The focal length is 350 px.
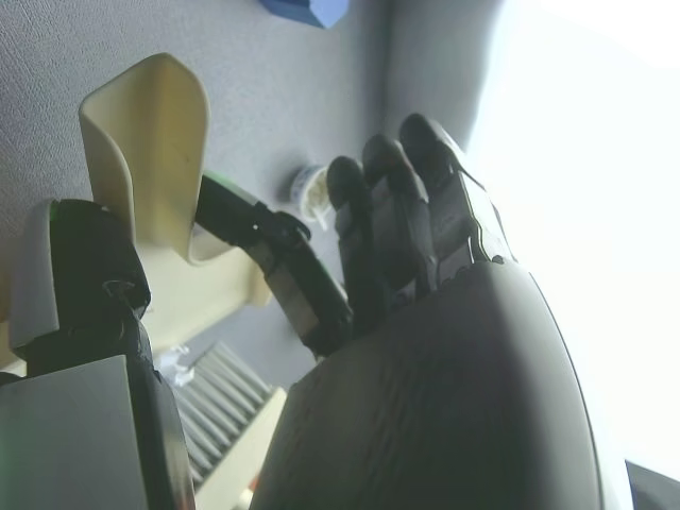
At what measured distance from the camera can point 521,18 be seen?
23.5 cm

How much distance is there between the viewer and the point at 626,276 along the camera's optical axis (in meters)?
0.34

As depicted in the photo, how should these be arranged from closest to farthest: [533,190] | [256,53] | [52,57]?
[52,57], [256,53], [533,190]

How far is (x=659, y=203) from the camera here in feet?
0.93

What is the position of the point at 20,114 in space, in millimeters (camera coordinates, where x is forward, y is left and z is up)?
(115, 116, 53)

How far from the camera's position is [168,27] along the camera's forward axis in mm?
142

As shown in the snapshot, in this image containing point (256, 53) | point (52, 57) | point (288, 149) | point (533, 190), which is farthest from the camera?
point (533, 190)

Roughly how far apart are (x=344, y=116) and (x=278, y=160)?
0.08m

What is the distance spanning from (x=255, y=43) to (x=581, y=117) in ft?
0.78

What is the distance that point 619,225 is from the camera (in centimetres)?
30.8

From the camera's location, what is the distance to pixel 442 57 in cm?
27.3

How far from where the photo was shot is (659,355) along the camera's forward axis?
37.0cm

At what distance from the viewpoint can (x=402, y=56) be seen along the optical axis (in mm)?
292

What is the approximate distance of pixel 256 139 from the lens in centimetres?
21.4

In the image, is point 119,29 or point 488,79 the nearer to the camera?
point 119,29

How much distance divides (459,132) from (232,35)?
7.77 inches

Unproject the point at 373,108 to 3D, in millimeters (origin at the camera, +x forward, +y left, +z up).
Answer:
(314, -9, 146)

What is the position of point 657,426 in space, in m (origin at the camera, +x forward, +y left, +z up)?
(0.428, -0.366, -0.194)

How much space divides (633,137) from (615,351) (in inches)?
9.91

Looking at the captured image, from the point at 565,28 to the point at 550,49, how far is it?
0.01 metres

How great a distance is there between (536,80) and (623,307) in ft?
0.81

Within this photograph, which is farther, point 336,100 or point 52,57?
point 336,100

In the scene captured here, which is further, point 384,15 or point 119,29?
point 384,15
